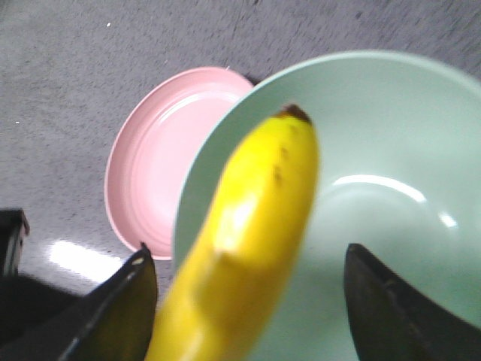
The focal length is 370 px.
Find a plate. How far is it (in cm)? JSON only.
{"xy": [162, 134], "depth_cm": 41.7}
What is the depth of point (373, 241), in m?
0.262
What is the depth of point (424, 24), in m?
0.311
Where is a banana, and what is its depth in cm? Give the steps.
Position in the image: (216, 308)
Opposite edges: (203, 225), (292, 266)
Apparent size = sqrt((292 - 203)**2 + (266 - 225)**2) = 98 px
Real size ~ 3.7 cm
Distance from the camera = focal length * real size / apparent size = 370 * 3.7 / 98 = 14.0 cm
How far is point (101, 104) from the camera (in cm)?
51.9
